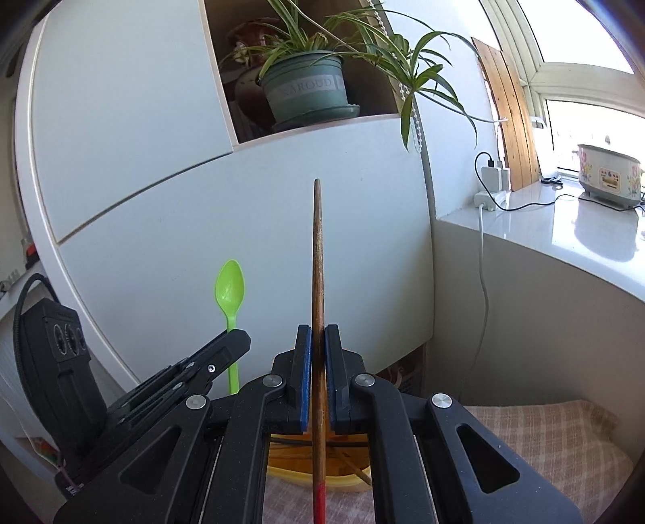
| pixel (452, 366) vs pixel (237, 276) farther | pixel (452, 366) |
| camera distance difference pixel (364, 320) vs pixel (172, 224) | 0.18 metres |
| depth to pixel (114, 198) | 0.23 metres |
